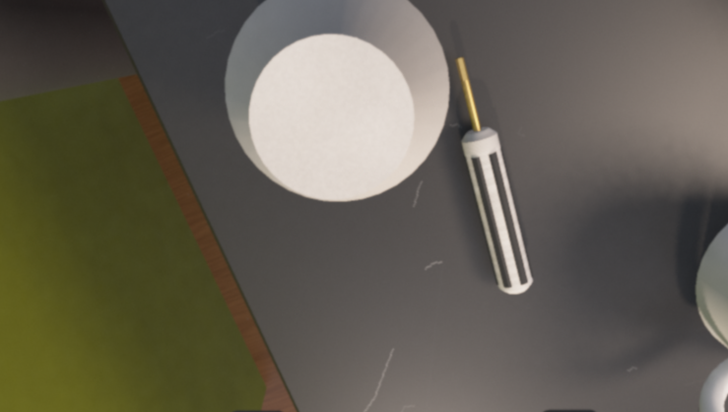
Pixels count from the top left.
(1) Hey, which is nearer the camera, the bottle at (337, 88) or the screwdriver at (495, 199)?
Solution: the bottle
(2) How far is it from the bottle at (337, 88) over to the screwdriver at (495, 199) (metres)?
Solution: 0.185 m
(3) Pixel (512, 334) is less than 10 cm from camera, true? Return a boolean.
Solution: false
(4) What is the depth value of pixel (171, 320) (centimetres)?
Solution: 90.5 cm
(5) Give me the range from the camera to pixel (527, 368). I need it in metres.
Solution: 0.330 m
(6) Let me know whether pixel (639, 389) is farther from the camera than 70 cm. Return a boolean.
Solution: false
